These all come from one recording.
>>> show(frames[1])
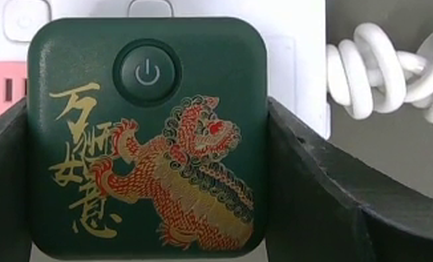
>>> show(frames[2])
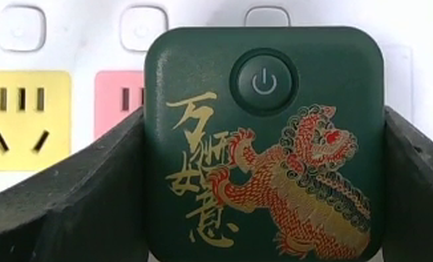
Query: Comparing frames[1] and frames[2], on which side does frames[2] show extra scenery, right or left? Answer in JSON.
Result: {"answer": "left"}
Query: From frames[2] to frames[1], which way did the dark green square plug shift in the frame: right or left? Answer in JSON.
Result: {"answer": "left"}
